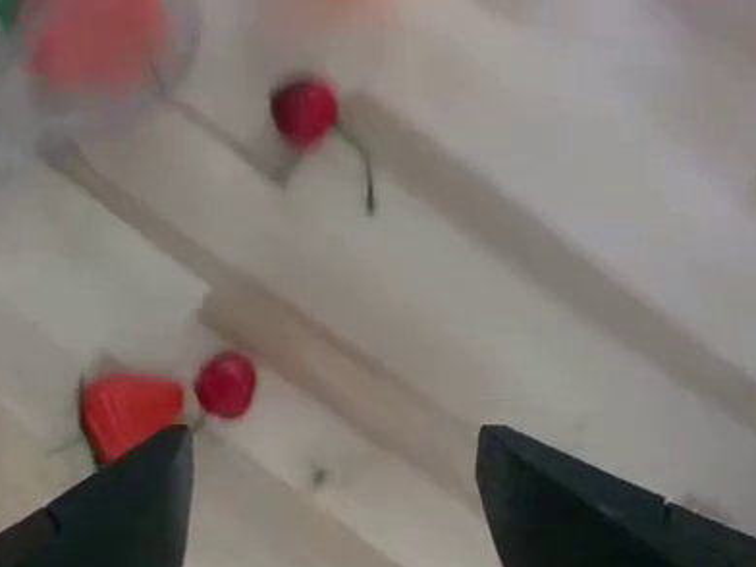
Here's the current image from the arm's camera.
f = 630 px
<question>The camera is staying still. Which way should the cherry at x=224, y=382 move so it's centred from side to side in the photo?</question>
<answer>right</answer>
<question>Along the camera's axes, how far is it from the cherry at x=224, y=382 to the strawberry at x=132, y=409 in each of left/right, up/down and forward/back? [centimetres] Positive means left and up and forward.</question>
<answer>[3.2, -0.9, -0.1]</answer>
